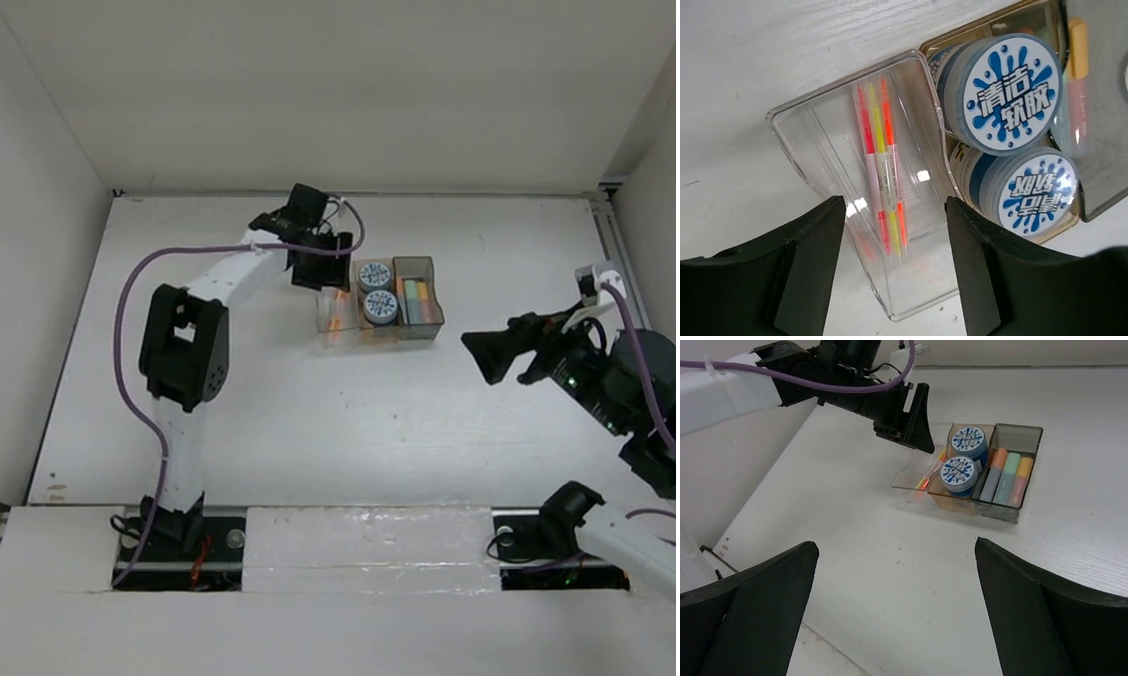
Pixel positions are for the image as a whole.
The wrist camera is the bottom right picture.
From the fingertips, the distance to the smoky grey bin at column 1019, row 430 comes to 42 centimetres.
